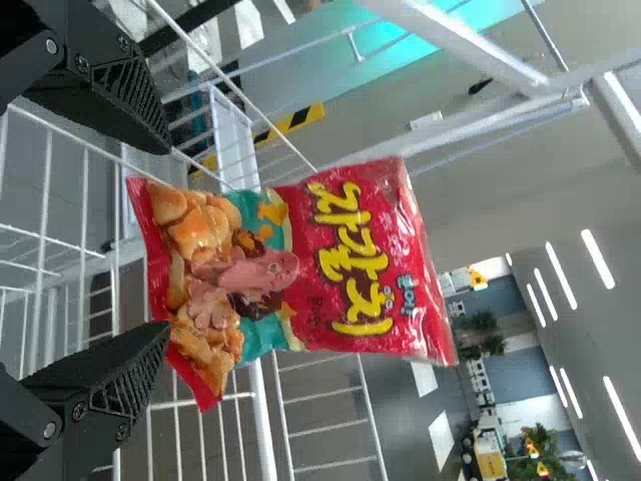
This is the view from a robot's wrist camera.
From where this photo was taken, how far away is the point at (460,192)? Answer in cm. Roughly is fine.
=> The point at (460,192) sits about 135 centimeters away.
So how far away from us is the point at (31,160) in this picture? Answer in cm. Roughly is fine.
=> Maybe 123 centimeters.
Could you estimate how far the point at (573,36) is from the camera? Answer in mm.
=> About 1356 millimeters.
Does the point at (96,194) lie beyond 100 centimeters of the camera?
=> Yes.
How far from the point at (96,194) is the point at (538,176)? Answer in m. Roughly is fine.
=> That's roughly 1.53 meters.
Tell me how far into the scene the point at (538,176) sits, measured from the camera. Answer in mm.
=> I'd say 1260 millimeters.
